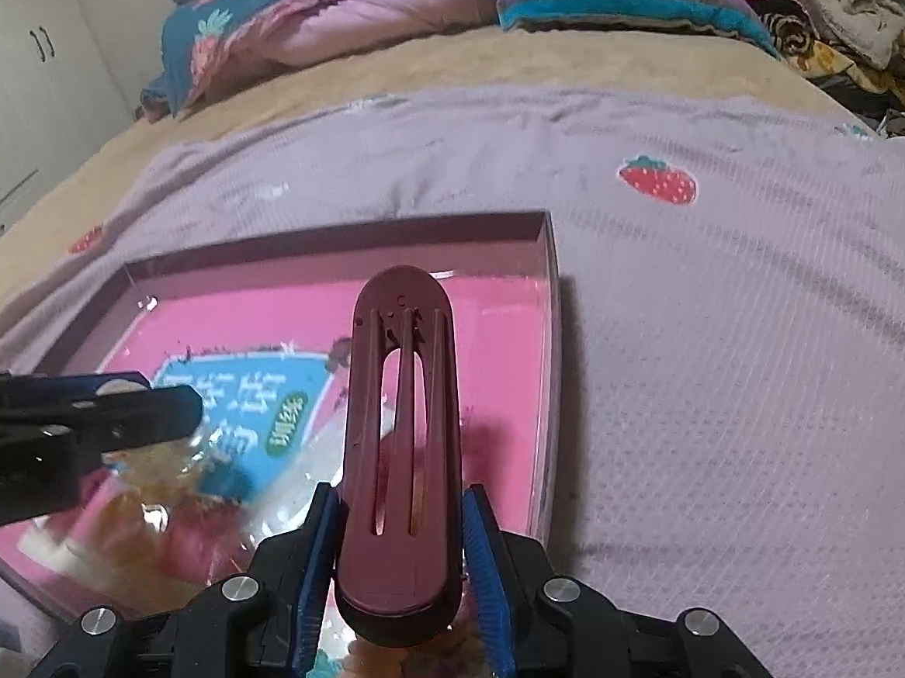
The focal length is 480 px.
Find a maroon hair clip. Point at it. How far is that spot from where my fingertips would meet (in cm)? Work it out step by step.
Where the fingertips would meet: pixel (403, 512), depth ≈ 12.9 cm
Maroon hair clip: pixel (401, 566), depth ≈ 9.8 cm
Ahead = object depth − fingertip depth = 9.8 − 12.9 = -3.1 cm
Right of the fingertips ≈ -0.1 cm
Down from the fingertips ≈ 0.4 cm
Total distance = √(ahead² + right² + down²) = √((-3.1)² + (-0.1)² + 0.4²) = 3.1 cm
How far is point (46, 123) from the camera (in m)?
1.678
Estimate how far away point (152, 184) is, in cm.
50.4
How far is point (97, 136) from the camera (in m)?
2.010
